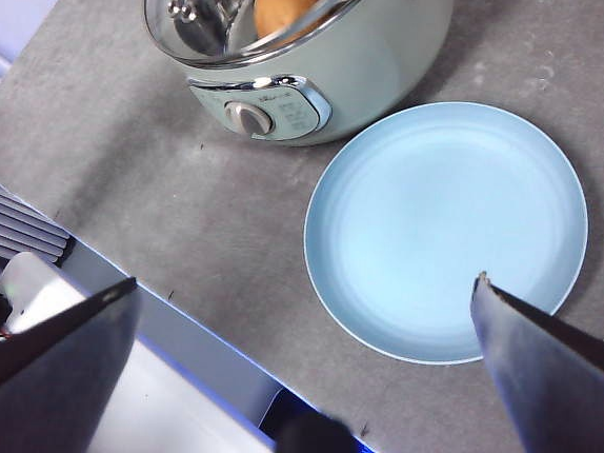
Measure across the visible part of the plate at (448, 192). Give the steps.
Real span ≈ 19.9 cm
Edges: (324, 305), (564, 155)
Span in pixels = √((564 - 324)² + (305 - 155)²) = 283 px
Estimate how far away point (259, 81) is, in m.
0.35
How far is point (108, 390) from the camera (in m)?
0.11
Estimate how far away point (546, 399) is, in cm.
10.0
